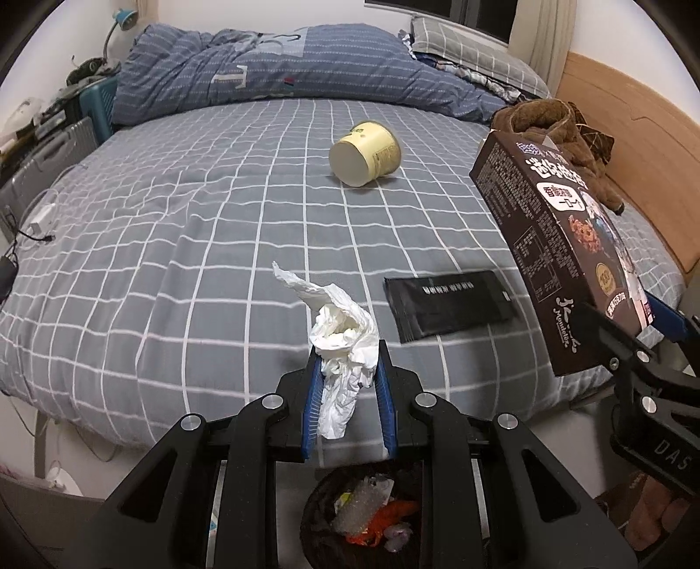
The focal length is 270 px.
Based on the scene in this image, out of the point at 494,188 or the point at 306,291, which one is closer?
the point at 306,291

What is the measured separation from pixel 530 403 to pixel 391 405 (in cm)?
20.9

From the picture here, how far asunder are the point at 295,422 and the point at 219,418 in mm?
127

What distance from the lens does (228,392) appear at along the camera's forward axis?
0.164 meters

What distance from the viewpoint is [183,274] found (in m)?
0.211

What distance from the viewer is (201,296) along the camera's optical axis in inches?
7.88

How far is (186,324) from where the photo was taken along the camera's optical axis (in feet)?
0.598

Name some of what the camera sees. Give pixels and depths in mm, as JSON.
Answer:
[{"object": "grey checked bed", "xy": [197, 219], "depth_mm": 261}, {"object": "crumpled white tissue", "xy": [341, 333], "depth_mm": 108}, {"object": "tipped yellow paper cup", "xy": [365, 153], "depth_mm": 289}, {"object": "flat black packet", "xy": [449, 304], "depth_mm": 215}, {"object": "folded blue duvet", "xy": [285, 66], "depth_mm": 621}, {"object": "black bin", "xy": [363, 517], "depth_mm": 415}]

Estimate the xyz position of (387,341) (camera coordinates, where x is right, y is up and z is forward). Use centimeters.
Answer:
(3.0, -4.0, 19.7)

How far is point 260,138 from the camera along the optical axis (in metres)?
0.453

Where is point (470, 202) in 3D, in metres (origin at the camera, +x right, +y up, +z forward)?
(0.178, 0.123, 0.346)

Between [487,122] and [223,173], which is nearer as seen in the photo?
[223,173]

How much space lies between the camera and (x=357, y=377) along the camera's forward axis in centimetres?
10.1

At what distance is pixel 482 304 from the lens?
0.706 feet

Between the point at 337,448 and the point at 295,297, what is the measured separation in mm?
121

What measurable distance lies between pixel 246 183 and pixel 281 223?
107mm

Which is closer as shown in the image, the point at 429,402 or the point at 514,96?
the point at 429,402

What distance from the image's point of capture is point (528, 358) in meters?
0.195
